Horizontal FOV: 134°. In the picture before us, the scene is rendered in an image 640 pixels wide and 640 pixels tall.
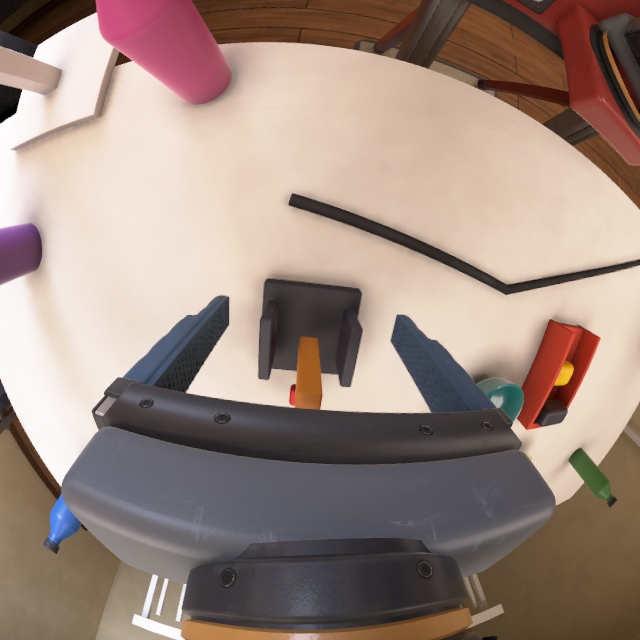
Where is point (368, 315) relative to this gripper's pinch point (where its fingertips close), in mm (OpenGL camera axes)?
(54, 4, -64)

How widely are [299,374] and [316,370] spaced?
0.013m

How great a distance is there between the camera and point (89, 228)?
0.220 metres

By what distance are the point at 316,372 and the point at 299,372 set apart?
1.1 centimetres

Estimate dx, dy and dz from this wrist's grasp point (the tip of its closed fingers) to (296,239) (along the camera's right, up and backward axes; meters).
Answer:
(-0.016, 0.073, -0.034)

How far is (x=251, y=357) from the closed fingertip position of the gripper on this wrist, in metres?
0.110

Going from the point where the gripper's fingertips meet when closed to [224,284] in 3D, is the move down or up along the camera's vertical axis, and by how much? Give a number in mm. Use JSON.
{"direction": "up", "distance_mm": 34}

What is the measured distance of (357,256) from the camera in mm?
250

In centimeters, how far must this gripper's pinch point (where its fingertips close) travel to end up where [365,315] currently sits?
8.2

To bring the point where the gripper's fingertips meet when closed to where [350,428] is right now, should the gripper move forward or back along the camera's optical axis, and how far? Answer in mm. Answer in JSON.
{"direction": "back", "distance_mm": 137}

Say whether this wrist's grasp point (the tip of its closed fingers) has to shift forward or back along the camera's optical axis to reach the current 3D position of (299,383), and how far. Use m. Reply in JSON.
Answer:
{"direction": "back", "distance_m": 0.042}

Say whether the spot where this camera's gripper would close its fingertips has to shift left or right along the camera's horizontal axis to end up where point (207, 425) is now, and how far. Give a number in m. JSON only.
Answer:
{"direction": "left", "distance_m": 0.024}

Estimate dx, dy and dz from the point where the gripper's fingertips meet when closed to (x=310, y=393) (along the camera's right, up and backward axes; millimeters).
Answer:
(0, -44, 50)

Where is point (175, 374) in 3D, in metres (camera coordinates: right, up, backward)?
(-0.065, -0.025, -0.111)

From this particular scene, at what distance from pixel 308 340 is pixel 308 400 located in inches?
2.85

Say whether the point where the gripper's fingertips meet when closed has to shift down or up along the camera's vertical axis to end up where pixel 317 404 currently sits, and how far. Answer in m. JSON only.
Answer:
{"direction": "down", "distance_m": 0.052}

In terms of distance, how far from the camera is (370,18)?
2.007 feet

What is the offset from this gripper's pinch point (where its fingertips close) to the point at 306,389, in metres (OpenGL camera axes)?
(-0.003, -0.042, 0.047)

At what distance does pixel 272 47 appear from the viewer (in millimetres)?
167

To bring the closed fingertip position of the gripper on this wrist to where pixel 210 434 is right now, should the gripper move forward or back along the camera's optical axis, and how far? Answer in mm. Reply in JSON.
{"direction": "back", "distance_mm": 147}
